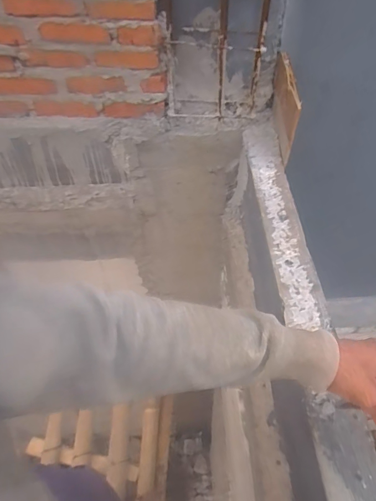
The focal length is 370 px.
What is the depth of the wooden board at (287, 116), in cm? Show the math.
Opposite edges: (285, 52), (284, 167)
Real span: about 30.4 cm
Span in the image = sqrt((285 - 284)^2 + (167 - 52)^2) = 115 px
Distance from the camera = focal length * real span / span in the image = 370 * 30.4 / 115 = 97.8 cm
